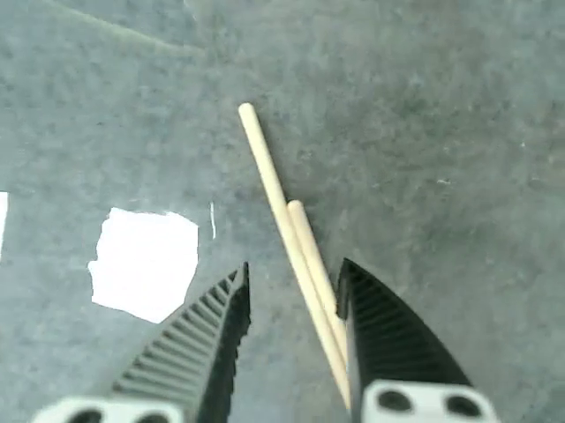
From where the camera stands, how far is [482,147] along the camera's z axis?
0.520ft

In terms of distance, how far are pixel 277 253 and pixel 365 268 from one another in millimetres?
37

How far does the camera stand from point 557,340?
177 mm

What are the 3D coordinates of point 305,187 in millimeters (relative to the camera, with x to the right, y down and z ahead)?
(9, -10, 159)

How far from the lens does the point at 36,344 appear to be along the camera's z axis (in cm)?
16.8

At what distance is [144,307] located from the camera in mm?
167

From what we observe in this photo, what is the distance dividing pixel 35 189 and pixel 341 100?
12.3 centimetres

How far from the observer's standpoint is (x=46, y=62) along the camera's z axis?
14.7 centimetres

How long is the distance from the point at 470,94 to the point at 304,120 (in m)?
0.065

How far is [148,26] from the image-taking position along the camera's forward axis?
145mm

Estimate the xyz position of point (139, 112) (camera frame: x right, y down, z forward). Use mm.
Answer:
(-54, -38, 151)

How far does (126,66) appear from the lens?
5.82 inches

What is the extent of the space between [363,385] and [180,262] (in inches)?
4.09

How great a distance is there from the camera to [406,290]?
0.169 m

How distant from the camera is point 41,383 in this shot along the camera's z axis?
0.171 metres

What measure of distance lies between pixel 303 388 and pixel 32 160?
14.5 cm

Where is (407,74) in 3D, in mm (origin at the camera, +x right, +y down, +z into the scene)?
(47, -52, 152)

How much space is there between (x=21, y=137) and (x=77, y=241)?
4.4 centimetres
